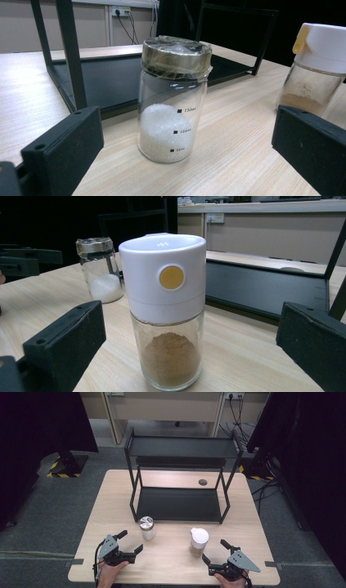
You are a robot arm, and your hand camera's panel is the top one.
Between the point at (100, 182) and the jar at (173, 101), how far is it? Tell me briefly. -> Just about 9.9 centimeters.
Nearer to camera: the point at (47, 109), or the jar at (173, 101)? Tell me briefly. -> The jar at (173, 101), it seems.
How much is the distance from the point at (173, 149) to the point at (90, 53)? Tell me briefly. -> That's roughly 43.5 centimeters.
What is the depth value of the point at (90, 53)? Tell me briefly. -> It's roughly 49.8 centimeters from the lens.
how far away is the point at (267, 171) from the camera in this shot
Tell me briefly. -> It's 19.6 centimeters away.
distance the point at (235, 174) and the point at (267, 171)
Tell me briefly. -> Roughly 4.1 centimeters.
Can you tell if the point at (72, 82) is more than 30 centimeters away from the camera? True or false? -> False.
Depth estimate for the point at (235, 174), please. Tell me briefly. -> 18.7 centimeters.
